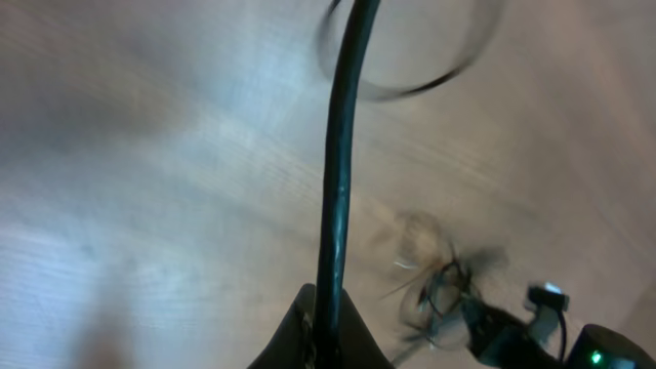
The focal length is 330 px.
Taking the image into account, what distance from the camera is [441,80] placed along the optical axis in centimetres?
37.6

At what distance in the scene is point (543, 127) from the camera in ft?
1.55

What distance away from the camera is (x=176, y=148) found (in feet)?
0.95

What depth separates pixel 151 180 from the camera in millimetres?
291

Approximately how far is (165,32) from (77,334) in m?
0.29

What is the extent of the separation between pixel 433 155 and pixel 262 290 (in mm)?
258

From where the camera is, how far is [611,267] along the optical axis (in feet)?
2.37

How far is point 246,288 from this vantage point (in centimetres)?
36.9

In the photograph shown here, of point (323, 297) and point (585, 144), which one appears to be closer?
point (323, 297)

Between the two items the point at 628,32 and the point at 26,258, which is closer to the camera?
the point at 26,258

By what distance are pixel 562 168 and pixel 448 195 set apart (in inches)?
9.05

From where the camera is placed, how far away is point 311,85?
31.9 centimetres

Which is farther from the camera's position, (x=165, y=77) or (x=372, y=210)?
(x=372, y=210)

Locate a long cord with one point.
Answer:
(336, 185)

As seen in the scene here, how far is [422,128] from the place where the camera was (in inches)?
15.31

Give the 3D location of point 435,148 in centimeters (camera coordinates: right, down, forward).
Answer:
(12.9, -4.5, 40.7)

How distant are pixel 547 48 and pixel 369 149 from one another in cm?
27.8

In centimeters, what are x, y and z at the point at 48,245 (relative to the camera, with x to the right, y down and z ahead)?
(-23.6, 5.1, 27.7)
